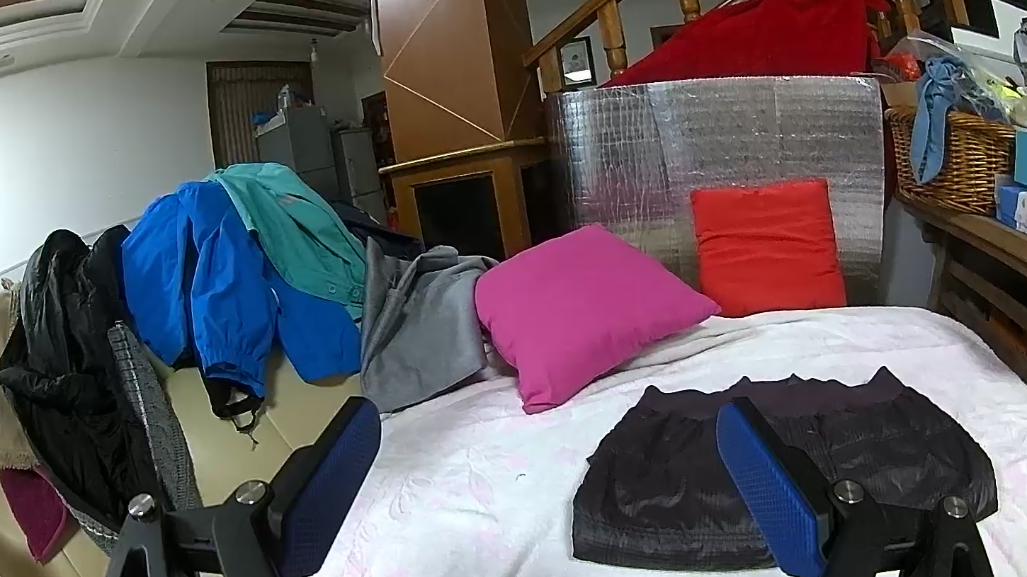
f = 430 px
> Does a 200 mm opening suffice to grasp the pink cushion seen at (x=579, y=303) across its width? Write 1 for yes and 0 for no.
0
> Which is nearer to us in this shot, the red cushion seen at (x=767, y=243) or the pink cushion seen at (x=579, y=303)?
pink cushion
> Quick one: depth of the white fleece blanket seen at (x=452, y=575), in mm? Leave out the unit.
406
